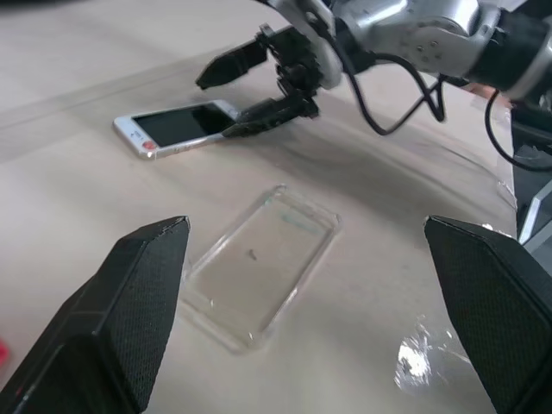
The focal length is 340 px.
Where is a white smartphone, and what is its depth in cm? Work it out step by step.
Location: (158, 134)
Edge pixels: (125, 140), (234, 121)
Size in pixels = sqrt((234 - 125)**2 + (140 - 121)**2) = 111 px
Real size ~ 10.2 cm
Distance = focal length * real size / size in pixels = 340 * 10.2 / 111 = 31.2 cm
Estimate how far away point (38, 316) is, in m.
0.158
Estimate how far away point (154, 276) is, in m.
0.077
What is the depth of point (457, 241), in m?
0.084
